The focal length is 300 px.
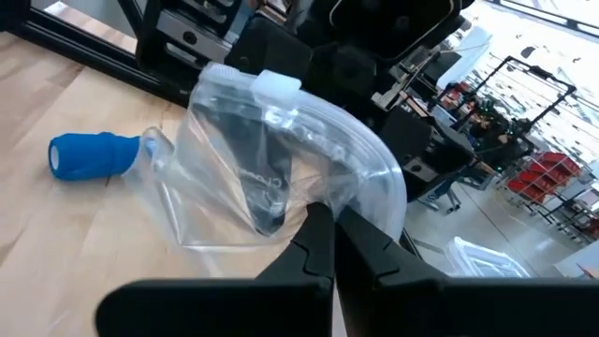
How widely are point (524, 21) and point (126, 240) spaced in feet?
16.86

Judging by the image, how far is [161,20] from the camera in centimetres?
13.2

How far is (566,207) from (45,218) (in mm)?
5155

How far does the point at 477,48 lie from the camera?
3.83 m

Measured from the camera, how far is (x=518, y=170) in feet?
13.29

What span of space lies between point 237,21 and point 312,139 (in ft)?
0.27

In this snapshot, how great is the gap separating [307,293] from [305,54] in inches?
4.70

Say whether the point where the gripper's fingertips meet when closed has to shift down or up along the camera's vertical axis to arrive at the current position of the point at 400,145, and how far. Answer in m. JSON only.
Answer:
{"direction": "up", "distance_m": 0.029}

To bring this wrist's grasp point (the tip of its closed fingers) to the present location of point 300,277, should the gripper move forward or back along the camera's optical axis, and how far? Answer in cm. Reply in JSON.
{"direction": "back", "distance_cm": 5.2}

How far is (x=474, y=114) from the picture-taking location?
3.46 m

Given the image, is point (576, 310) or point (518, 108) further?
point (518, 108)

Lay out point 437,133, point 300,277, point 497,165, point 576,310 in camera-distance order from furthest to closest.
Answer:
point 497,165, point 437,133, point 300,277, point 576,310

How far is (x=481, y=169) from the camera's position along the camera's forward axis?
3.35 m

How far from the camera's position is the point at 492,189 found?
439.5cm

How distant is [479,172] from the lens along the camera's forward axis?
3.40m

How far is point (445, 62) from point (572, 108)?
5.106 feet

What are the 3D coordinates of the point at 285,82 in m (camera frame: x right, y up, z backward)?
(-0.005, 0.032, -0.115)

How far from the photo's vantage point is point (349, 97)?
0.17 m

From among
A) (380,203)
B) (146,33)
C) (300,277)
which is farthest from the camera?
(146,33)

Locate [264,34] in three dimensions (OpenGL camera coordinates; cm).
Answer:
(-1.5, 5.6, -12.8)

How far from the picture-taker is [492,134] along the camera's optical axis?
3337mm

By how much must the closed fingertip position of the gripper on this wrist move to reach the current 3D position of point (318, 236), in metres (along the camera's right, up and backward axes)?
(-0.006, 0.001, 0.034)

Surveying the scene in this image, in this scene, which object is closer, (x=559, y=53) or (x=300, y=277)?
(x=300, y=277)

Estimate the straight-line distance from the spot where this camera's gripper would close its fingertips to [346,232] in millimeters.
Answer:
31

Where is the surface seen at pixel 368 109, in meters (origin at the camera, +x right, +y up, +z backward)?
(0.038, 0.031, -0.167)

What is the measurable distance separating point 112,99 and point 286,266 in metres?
0.49

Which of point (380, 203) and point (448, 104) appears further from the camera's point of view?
point (448, 104)
